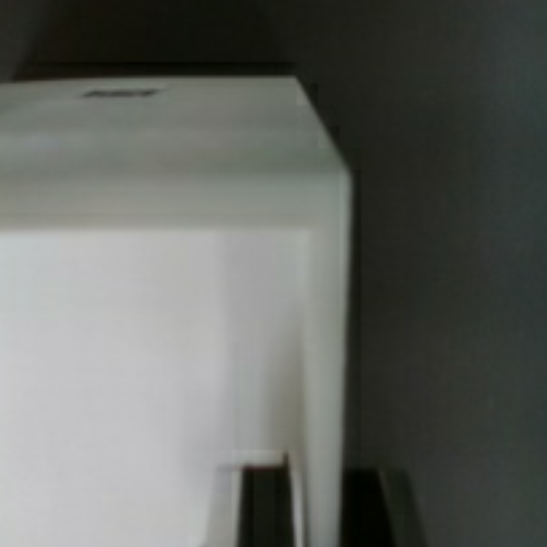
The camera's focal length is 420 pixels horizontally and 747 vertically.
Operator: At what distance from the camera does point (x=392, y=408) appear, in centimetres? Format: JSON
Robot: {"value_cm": 20}
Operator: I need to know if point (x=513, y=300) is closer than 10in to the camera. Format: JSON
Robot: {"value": true}
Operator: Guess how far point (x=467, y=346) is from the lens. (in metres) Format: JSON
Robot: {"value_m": 0.19}
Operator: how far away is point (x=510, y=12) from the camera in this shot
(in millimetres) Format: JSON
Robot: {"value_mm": 168}
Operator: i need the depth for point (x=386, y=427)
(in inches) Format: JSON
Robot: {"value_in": 8}
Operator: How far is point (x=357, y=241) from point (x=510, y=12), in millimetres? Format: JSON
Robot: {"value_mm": 78}
